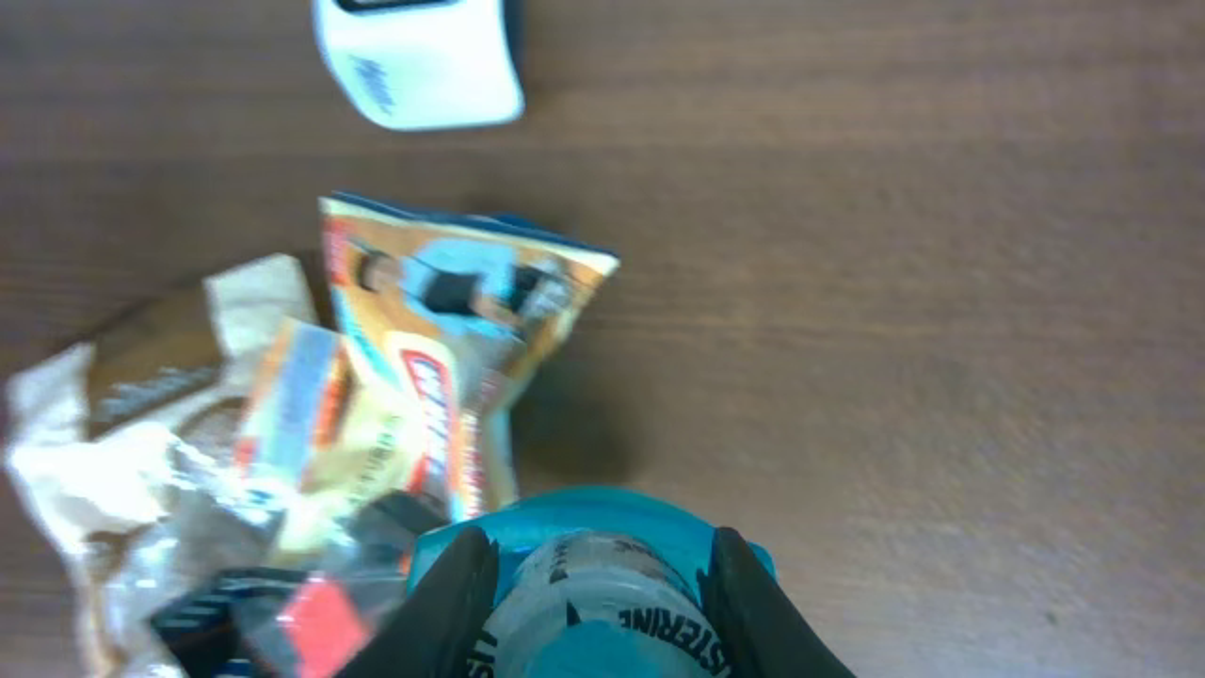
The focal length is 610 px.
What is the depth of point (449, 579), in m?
0.07
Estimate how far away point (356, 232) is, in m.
0.26
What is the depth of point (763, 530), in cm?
26.6
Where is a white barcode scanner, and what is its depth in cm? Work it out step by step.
Pixel: (417, 53)
Edge pixels: (328, 64), (516, 64)
Span in the image = 516 - 328 = 188 px
Actual span ≈ 9.3 cm
Depth = focal length · actual span / span in the image = 610 · 9.3 / 188 = 30.2 cm
